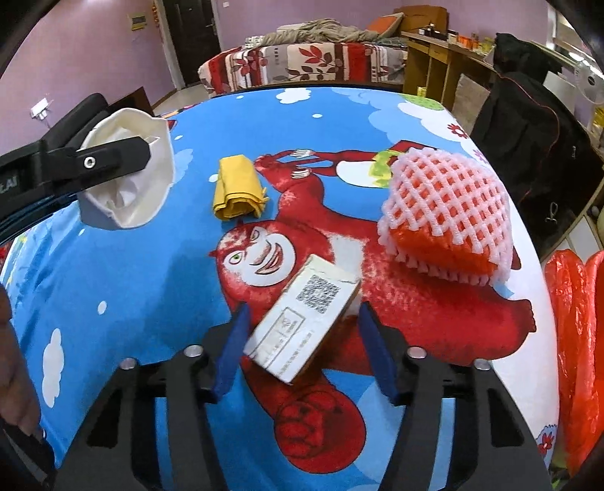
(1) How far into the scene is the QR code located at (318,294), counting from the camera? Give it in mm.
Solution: Approx. 118 mm
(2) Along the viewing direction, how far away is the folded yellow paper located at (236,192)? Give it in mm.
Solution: Approx. 154 mm
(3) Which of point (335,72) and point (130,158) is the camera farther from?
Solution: Point (335,72)
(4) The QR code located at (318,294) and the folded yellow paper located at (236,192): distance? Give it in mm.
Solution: Approx. 91 mm
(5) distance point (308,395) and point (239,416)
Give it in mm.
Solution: Approx. 40 mm
